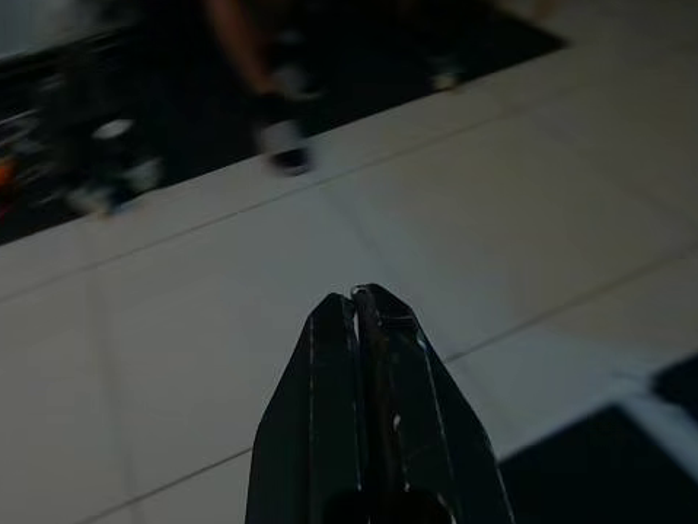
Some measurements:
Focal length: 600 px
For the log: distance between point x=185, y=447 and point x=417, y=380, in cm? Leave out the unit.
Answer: 93.0
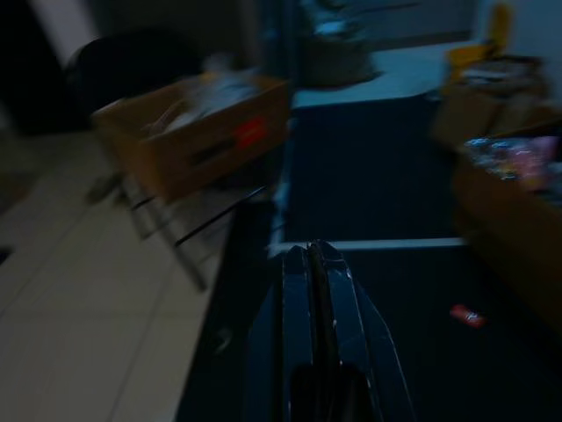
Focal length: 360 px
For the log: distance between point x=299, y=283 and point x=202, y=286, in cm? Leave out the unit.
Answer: 113.7
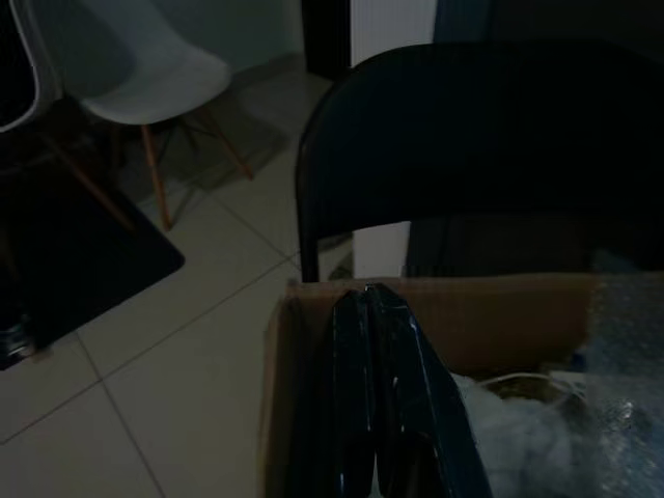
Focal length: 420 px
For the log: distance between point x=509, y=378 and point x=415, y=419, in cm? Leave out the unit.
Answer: 38.8
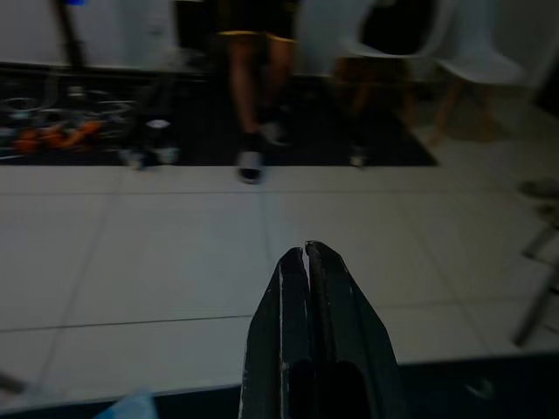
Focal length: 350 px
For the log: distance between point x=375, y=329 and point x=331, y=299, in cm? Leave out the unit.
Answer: 1.1
